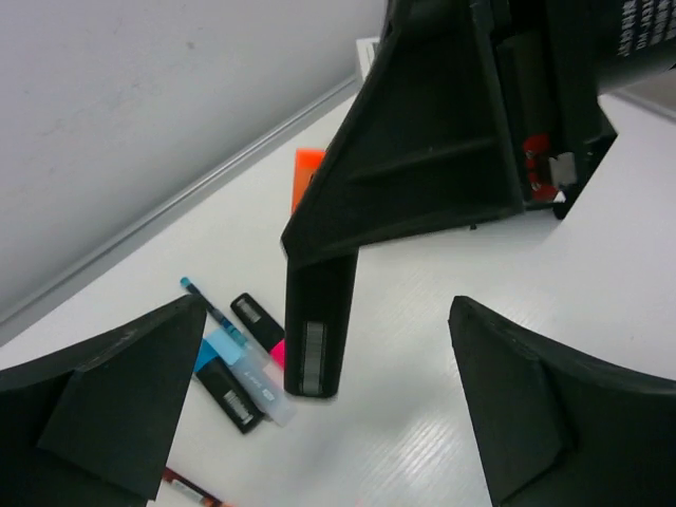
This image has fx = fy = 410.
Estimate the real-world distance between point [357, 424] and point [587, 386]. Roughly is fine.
~33 cm
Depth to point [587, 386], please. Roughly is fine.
That's 7 cm.
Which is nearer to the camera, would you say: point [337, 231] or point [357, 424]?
It looks like point [337, 231] is nearer.
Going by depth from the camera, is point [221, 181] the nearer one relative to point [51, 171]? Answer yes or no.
no
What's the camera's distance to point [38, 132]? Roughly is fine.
Looks like 41 cm.
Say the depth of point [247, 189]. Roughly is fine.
Roughly 52 cm from the viewpoint.
